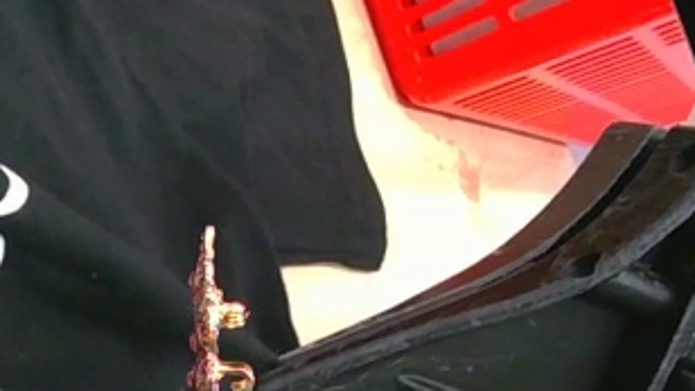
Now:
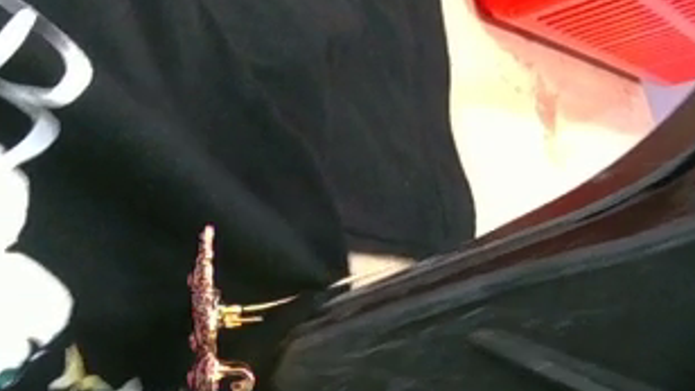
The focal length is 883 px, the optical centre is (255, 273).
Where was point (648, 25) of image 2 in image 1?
[559, 102]
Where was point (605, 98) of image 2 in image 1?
[530, 163]
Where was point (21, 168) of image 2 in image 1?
out of view
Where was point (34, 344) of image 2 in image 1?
out of view
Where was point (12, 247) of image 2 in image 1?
out of view
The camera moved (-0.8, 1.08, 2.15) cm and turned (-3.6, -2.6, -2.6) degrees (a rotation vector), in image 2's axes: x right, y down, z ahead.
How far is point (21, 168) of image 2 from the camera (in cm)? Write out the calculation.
Same point in image 1: out of view, so can't triangulate
Estimated depth ≈ 16.4 cm
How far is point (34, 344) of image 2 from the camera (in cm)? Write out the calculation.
Same point in image 1: out of view, so can't triangulate
Estimated depth ≈ 15.8 cm
